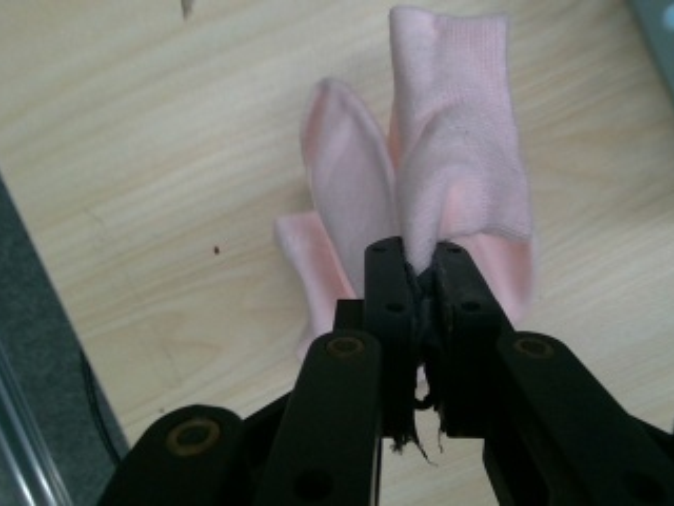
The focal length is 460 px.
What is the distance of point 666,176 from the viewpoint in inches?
7.20

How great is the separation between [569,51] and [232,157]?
0.496ft

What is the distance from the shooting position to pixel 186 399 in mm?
216

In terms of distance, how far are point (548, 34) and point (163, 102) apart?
169mm

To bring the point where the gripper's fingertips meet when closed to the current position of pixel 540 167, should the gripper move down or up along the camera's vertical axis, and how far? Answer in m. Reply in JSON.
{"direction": "up", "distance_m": 0.044}

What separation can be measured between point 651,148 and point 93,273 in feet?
0.827

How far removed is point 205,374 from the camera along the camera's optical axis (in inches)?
8.41

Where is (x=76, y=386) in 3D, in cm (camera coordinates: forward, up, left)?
(94.9, -26.7, 51.6)

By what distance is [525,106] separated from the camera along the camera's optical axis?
0.188 meters

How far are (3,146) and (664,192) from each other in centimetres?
29.4

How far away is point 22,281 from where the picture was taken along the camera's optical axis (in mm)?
949

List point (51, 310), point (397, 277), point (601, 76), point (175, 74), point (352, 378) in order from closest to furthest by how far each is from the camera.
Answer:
point (352, 378) → point (397, 277) → point (601, 76) → point (175, 74) → point (51, 310)

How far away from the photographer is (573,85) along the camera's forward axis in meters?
0.185

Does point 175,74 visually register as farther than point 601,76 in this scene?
Yes

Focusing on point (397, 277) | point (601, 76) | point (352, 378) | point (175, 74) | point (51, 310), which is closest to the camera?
point (352, 378)

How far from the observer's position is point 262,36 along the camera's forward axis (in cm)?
20.0

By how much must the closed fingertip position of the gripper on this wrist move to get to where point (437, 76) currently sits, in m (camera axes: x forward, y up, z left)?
(0.008, 0.055, -0.008)

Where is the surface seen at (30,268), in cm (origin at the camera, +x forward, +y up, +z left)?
(94.3, -3.1, 60.0)

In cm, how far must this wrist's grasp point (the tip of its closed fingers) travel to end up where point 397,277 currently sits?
2.0

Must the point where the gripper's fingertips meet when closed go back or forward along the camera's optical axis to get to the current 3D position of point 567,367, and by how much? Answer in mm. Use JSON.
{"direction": "back", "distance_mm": 47}

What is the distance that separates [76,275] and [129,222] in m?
0.035

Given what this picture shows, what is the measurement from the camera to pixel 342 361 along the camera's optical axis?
70 millimetres

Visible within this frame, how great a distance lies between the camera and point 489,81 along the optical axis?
0.122 meters

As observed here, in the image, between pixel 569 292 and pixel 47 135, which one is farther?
pixel 47 135

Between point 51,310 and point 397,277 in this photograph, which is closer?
point 397,277

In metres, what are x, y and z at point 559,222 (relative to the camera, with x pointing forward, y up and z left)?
(0.190, 0.013, -0.096)

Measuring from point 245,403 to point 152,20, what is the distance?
0.575ft
